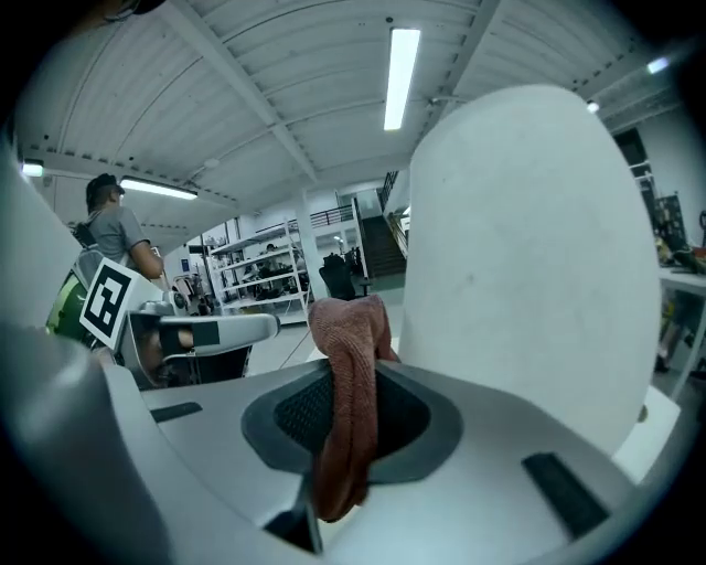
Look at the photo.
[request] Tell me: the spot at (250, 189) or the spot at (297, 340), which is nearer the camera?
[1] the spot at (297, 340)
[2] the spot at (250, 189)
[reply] 1
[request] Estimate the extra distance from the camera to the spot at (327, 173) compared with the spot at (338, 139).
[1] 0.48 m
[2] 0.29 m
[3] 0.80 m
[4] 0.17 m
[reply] 3
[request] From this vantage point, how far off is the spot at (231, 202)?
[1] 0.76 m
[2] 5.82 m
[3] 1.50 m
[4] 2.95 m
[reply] 4
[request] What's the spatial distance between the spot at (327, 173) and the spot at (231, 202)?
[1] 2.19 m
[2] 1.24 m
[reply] 1
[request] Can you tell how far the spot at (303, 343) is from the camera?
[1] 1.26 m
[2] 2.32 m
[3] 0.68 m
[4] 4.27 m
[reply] 2
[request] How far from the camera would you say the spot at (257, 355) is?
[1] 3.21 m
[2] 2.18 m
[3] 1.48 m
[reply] 2
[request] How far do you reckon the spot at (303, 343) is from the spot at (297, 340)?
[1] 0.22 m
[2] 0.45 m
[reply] 1
